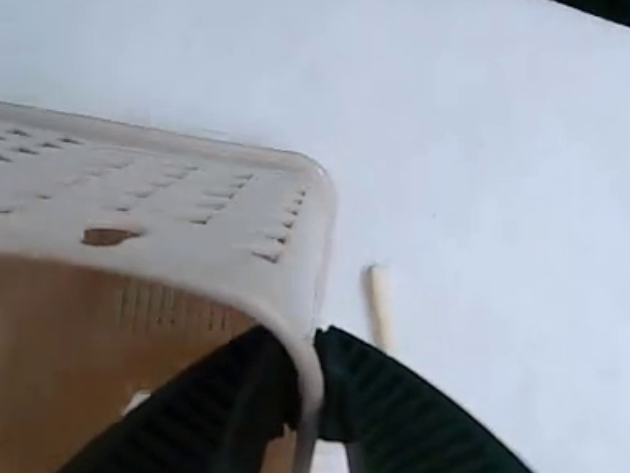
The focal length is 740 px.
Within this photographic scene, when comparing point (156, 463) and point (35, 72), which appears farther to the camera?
point (35, 72)

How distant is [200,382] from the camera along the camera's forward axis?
0.383 feet

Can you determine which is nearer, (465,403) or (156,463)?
(156,463)

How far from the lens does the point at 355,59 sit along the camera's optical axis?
0.309m

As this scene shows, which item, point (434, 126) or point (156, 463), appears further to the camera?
point (434, 126)

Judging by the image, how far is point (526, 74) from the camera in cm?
30.8

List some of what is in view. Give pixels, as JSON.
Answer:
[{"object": "basket", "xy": [54, 174]}]

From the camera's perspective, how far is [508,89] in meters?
0.306

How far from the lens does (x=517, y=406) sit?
0.265m

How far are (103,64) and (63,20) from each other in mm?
27

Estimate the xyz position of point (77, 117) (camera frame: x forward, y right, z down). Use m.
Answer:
(0.294, -0.092, -0.047)

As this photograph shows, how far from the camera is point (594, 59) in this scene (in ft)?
1.018

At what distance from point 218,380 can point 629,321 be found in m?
0.208

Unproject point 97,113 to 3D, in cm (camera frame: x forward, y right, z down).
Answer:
(29.9, -8.6, -4.9)

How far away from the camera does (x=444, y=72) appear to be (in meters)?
0.308

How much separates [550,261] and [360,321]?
0.078 metres

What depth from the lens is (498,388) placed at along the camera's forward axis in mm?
266
